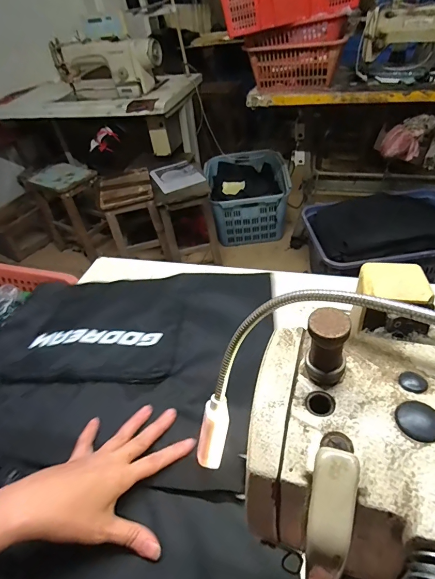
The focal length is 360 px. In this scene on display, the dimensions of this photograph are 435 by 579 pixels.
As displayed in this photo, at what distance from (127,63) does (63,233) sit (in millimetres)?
922

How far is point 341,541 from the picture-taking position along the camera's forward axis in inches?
3.94

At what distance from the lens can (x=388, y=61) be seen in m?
1.447

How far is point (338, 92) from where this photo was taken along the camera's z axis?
1257mm

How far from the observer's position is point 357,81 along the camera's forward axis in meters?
1.293

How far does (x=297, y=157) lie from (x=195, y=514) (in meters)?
1.663

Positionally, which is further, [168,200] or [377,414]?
[168,200]

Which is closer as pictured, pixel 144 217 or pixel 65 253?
pixel 144 217

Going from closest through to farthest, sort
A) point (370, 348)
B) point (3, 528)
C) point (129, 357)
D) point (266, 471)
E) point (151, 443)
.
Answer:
1. point (266, 471)
2. point (370, 348)
3. point (3, 528)
4. point (151, 443)
5. point (129, 357)

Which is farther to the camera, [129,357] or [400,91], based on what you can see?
[400,91]

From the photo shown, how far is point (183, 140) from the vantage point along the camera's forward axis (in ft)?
5.669

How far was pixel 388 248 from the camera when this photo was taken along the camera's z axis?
1.187 m

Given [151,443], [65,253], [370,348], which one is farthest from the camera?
[65,253]

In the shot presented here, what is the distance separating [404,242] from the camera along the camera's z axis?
1187mm

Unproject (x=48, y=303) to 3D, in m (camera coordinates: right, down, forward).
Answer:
(-0.268, 0.022, 0.575)

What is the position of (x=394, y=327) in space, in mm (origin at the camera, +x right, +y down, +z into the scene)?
(87, 19, 178)

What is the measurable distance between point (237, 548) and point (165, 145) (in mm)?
1600

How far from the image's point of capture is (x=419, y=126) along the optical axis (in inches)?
49.37

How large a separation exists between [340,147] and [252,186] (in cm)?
73.0

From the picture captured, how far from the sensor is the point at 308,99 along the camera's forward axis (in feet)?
4.273

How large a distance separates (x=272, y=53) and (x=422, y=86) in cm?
51.8

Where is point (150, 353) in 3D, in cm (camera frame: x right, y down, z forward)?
(-8.8, 8.3, 47.2)

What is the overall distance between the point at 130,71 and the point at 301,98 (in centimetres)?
71.4
